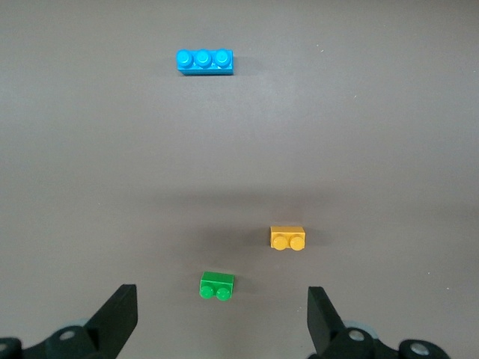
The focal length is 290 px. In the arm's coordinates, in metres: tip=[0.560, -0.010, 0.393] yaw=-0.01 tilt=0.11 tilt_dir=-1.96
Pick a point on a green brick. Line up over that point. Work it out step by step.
Green brick: at (217, 284)
Spot straight below the gripper: (245, 174)
Error right in the image ≈ -0.054 m
Error up in the image ≈ -0.206 m
Image right, in the arm's axes = (cos(yaw), sin(yaw)) = (cos(-0.01), sin(-0.01)) = (1.000, -0.010)
Image up, in the arm's axes = (-sin(yaw), cos(yaw)) = (0.010, 1.000)
Move = error right × image right + error up × image up = -0.054 × (1.000, -0.010) + (-0.206) × (0.010, 1.000) = (-0.056, -0.205) m
Goal = tip + move = (0.560, -0.010) + (-0.056, -0.205) = (0.504, -0.215) m
Length of the move = √((-0.056)² + (-0.205)²) = 0.213 m
Already lined up (within 0.02 m)? 0.213 ≥ 0.02, so no
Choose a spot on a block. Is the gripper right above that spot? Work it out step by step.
Block: at (202, 61)
Spot straight below the gripper: (245, 174)
Error right in the image ≈ -0.067 m
Error up in the image ≈ 0.198 m
Image right, in the arm's axes = (cos(yaw), sin(yaw)) = (cos(-0.01), sin(-0.01)) = (1.000, -0.010)
Image up, in the arm's axes = (-sin(yaw), cos(yaw)) = (0.010, 1.000)
Move = error right × image right + error up × image up = -0.067 × (1.000, -0.010) + 0.198 × (0.010, 1.000) = (-0.065, 0.199) m
Goal = tip + move = (0.560, -0.010) + (-0.065, 0.199) = (0.495, 0.189) m
Length of the move = √((-0.065)² + 0.199²) = 0.209 m
Lined up (within 0.02 m)? 0.209 ≥ 0.02, so no
